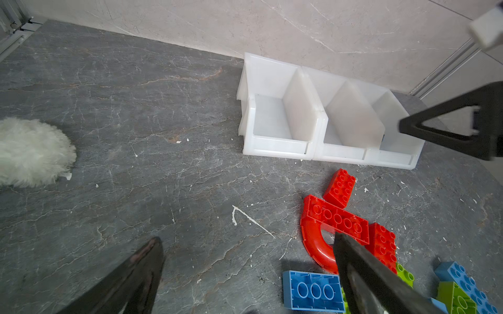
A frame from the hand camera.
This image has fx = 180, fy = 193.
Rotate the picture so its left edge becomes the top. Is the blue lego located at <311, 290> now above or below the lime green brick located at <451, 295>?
above
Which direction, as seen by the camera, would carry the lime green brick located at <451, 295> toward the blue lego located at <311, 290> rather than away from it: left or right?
left
